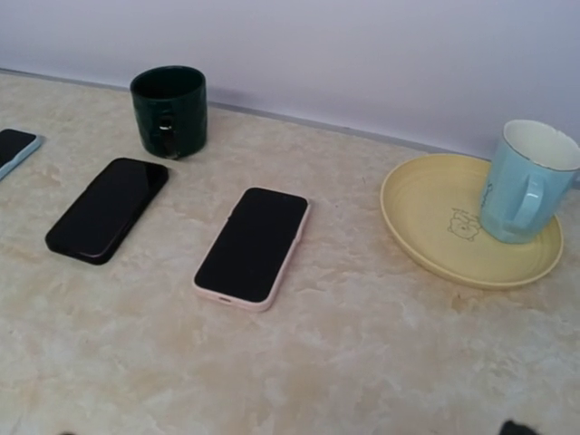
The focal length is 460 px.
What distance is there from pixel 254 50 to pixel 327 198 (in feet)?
0.79

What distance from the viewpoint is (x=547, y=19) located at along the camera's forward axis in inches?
18.27

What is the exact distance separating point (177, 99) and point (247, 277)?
0.705 feet

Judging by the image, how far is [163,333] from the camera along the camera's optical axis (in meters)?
0.38

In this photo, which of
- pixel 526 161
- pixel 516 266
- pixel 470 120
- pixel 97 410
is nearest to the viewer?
pixel 97 410

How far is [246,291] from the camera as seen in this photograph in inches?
15.69

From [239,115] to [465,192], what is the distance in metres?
0.32

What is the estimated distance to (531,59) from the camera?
0.50m

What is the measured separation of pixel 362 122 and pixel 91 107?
0.39m

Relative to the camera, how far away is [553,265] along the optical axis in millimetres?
408

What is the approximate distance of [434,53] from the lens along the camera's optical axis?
0.54 metres

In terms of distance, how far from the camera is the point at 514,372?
35.8 cm

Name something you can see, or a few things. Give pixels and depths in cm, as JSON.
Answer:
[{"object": "dark green mug", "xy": [168, 110], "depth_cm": 49.4}, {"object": "yellow plate", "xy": [435, 226], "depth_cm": 47.6}, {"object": "pink case", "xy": [252, 245], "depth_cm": 43.9}, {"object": "light blue mug", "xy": [528, 182], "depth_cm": 37.6}]

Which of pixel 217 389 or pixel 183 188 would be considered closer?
pixel 217 389

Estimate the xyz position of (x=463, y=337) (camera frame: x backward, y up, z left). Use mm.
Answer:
(-383, -105, -156)

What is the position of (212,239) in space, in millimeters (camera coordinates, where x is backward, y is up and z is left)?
(-458, -22, 73)

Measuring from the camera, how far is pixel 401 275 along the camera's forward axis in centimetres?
43.3

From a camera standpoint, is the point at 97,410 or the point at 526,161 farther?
the point at 526,161
